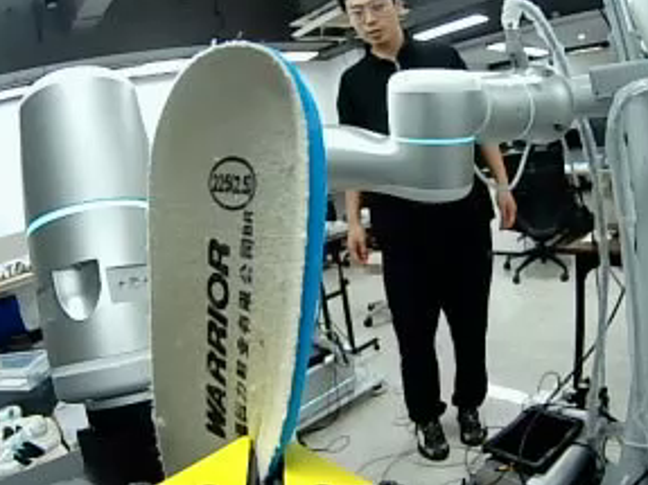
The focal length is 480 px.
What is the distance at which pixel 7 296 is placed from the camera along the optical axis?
3746 mm

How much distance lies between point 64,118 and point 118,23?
494.5cm

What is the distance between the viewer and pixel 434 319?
1678 mm

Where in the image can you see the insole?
(231, 260)

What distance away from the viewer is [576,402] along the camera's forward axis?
1.21m

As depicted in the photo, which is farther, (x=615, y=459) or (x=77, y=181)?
(x=615, y=459)

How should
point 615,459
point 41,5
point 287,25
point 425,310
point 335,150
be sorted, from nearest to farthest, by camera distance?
point 335,150
point 615,459
point 425,310
point 41,5
point 287,25

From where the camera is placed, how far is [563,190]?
328.4cm

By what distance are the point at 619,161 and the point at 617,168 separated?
0.047ft

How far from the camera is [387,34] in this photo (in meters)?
1.39

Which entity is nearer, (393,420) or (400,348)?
(400,348)

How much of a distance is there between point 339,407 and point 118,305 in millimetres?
1979

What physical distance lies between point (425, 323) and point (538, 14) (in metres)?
1.12

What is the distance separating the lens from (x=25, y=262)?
403.8cm

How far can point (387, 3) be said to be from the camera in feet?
4.38

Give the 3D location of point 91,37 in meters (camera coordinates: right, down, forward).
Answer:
(-2.291, -2.143, 4.122)

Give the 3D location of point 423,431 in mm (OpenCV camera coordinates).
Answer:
(405, 736, 1749)

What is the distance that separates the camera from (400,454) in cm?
174.4
